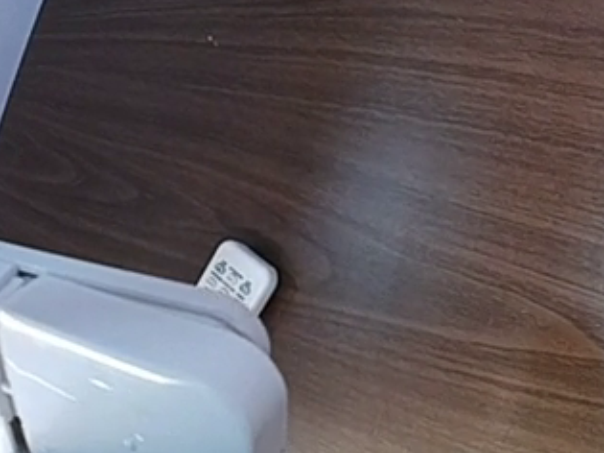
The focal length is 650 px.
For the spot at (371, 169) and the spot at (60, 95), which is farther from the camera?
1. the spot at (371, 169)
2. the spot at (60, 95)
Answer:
2
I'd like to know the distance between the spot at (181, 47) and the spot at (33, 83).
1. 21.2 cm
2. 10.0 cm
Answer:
1
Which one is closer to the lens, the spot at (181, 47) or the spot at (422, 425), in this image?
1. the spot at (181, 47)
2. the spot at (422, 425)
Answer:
2
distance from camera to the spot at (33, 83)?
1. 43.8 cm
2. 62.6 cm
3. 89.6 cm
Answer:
2
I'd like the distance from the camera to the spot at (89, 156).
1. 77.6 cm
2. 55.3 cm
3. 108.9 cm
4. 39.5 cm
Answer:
2
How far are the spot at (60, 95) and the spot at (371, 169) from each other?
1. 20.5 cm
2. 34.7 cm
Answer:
2
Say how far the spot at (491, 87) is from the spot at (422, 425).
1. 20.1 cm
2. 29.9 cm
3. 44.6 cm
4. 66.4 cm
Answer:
1
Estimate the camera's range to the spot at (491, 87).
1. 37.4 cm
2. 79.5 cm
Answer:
1
